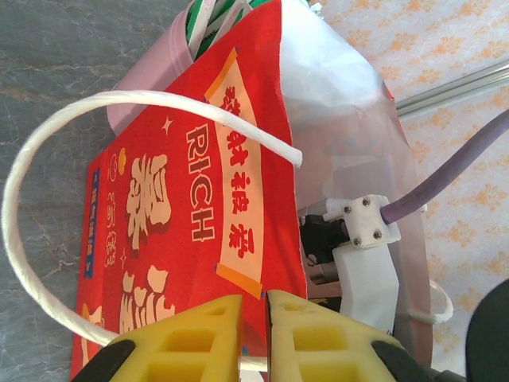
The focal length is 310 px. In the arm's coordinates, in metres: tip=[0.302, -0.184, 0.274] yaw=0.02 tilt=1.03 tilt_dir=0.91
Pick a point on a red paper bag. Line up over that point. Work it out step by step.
Red paper bag: pixel (192, 226)
Spot straight below the gripper: (40, 292)
Gap right in the picture ≈ 0.018 m
Gap up in the picture ≈ 0.034 m
Picture right, in the arm's axes = (cos(yaw), sin(yaw)) = (cos(0.02), sin(0.02)) = (1.000, 0.020)
Picture up, in the arm's axes = (-sin(yaw), cos(yaw)) = (-0.020, 1.000)
Move = gap right * picture right + gap up * picture up = 0.018 * (1.000, 0.020) + 0.034 * (-0.020, 1.000) = (0.017, 0.034) m
New position = tip + move = (0.302, -0.184) + (0.017, 0.034) = (0.319, -0.150) m
Length of the move = sqrt(0.017^2 + 0.034^2) = 0.038 m
Lined up already (within 0.02 m)? 0.038 >= 0.02, so no
